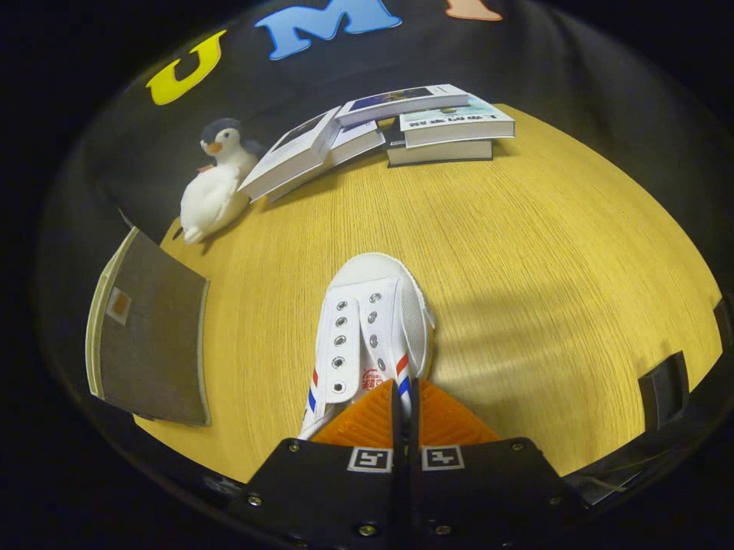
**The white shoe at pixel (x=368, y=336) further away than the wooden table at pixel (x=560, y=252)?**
no

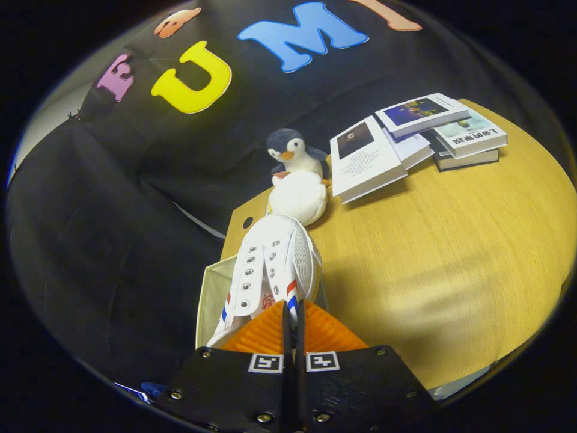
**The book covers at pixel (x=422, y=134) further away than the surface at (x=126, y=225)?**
no

